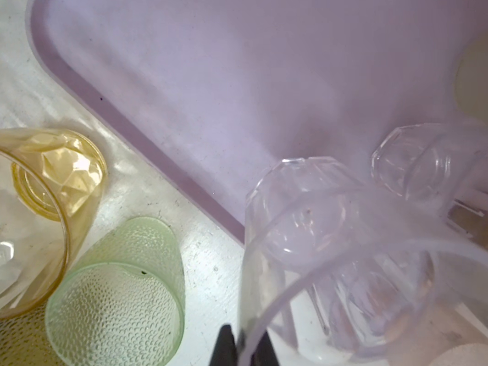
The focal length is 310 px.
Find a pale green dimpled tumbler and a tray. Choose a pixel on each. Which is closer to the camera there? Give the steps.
Pale green dimpled tumbler: pixel (111, 329), depth ≈ 17.2 cm
Tray: pixel (257, 27), depth ≈ 20.5 cm
Comparison: 17.2 < 20.5
Answer: pale green dimpled tumbler
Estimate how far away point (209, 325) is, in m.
0.267
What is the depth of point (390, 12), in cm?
21.0
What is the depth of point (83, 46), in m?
0.200
